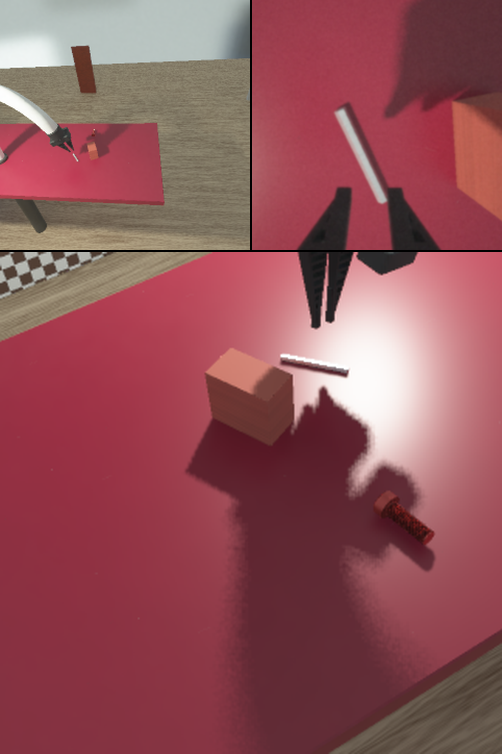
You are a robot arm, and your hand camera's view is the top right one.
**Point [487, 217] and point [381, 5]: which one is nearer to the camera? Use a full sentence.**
Depth-wise, of point [487, 217] and point [381, 5], the nearer is point [381, 5].

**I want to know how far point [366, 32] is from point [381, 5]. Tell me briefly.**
Straight-line distance, point [366, 32] to point [381, 5]: 2.0 centimeters.

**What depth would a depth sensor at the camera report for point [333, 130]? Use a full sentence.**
The distance between the lens and point [333, 130] is 14.4 centimeters.

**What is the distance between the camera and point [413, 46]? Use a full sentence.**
The depth of point [413, 46] is 14.8 centimeters.

